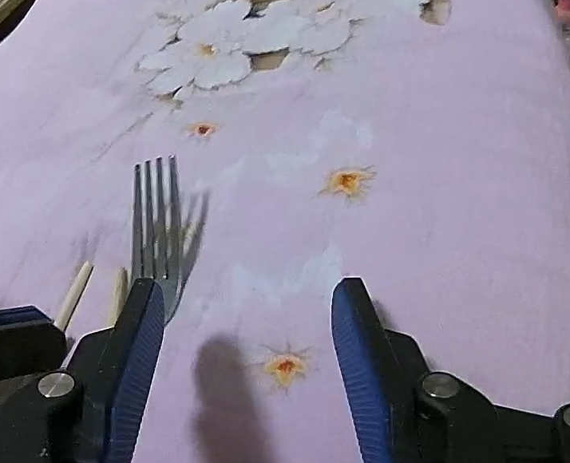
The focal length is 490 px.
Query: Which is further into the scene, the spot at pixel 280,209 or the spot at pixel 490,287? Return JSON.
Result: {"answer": "spot at pixel 280,209"}
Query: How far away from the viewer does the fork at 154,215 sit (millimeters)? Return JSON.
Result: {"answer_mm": 188}
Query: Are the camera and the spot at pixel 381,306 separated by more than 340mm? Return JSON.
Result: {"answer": false}
